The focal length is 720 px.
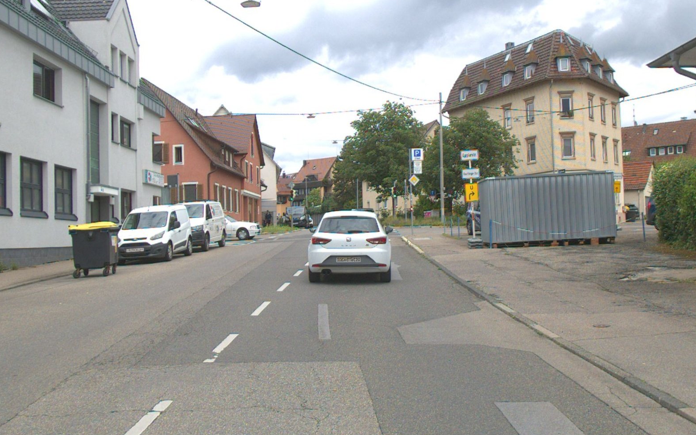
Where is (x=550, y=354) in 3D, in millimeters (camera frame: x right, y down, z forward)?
(2159, 1392, 7697)

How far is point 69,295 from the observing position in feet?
46.0

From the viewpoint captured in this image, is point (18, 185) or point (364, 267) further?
point (18, 185)

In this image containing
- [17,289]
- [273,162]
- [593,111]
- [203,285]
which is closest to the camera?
[203,285]

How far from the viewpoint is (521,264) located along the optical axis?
57.7ft

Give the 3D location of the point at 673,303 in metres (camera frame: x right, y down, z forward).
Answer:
(5.03, 1.26, 11.12)

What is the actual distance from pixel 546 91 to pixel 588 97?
3805 mm

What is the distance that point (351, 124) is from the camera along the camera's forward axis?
66.1 metres

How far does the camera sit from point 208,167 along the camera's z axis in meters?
48.3

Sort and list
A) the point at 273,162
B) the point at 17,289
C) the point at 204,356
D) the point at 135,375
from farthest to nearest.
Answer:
the point at 273,162 > the point at 17,289 > the point at 204,356 > the point at 135,375

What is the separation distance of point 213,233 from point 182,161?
1999 centimetres

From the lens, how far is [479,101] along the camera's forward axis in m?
67.8

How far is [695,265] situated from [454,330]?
909 cm

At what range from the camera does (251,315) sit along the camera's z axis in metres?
10.7

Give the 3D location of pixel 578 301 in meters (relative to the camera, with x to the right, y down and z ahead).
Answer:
(3.68, 1.28, 11.48)

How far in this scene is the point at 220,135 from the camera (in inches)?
2360

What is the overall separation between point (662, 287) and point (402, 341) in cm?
675

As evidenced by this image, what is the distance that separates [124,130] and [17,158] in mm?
10838

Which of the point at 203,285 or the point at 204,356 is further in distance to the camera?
the point at 203,285

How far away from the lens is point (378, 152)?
66461mm

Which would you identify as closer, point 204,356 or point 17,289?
point 204,356

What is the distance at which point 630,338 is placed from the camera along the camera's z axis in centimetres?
826

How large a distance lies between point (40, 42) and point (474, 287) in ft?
55.2
